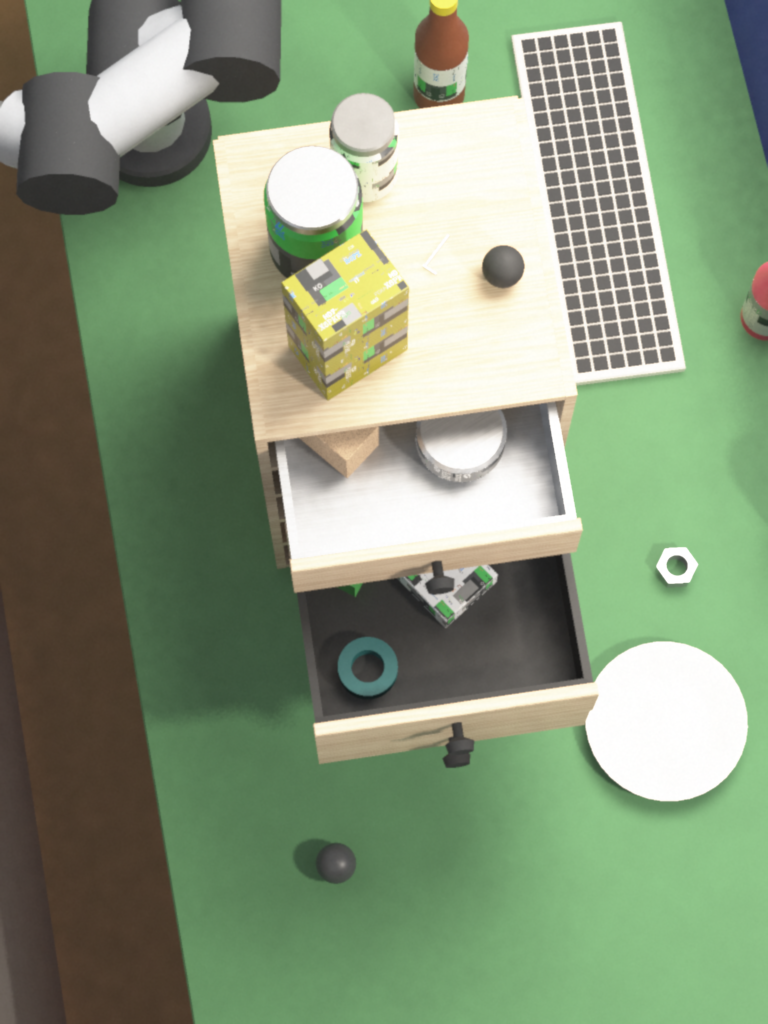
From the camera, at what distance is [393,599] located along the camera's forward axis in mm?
2270

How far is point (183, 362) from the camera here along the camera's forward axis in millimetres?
2635

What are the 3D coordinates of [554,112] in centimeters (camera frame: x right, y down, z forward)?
(19.7, -46.1, 270.3)

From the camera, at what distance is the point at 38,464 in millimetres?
3364

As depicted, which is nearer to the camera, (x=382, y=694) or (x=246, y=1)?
(x=382, y=694)

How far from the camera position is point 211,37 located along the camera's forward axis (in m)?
2.42

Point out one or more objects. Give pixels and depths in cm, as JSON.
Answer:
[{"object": "jar", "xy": [310, 206], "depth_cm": 205.1}, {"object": "plate", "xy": [667, 721], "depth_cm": 251.6}]

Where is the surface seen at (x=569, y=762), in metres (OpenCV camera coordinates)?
(0.198, 0.268, 2.507)

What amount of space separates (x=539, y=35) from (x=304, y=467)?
30.46 inches

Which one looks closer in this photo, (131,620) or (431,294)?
(431,294)

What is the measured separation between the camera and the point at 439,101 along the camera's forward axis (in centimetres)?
268.2

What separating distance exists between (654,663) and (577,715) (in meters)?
0.28

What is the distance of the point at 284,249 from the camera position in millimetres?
2102

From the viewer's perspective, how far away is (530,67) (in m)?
2.72

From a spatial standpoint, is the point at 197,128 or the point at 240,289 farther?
the point at 197,128

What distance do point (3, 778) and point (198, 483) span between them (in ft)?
1.92

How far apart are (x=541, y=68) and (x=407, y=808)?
2.872 ft

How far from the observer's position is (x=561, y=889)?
8.101ft
